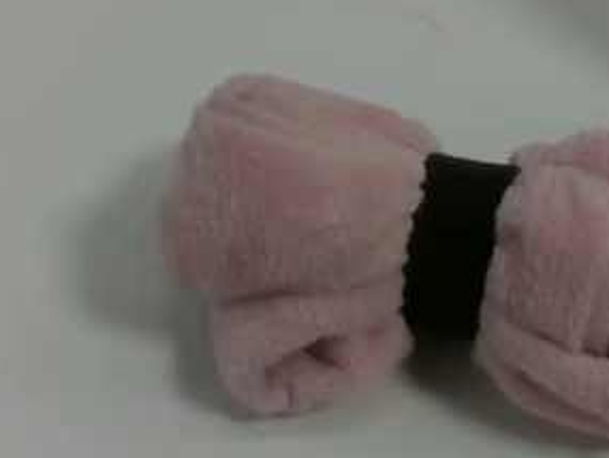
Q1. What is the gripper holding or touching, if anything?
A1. The gripper can't be seen in this photo, so there's no sign of it holding or touching anything.

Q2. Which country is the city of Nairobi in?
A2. Kenya

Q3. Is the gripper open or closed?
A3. No gripper is visible

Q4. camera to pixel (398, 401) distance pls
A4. In this image, the depth of pixel (398, 401) is roughly 46.2 cm.

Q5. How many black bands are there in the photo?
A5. One

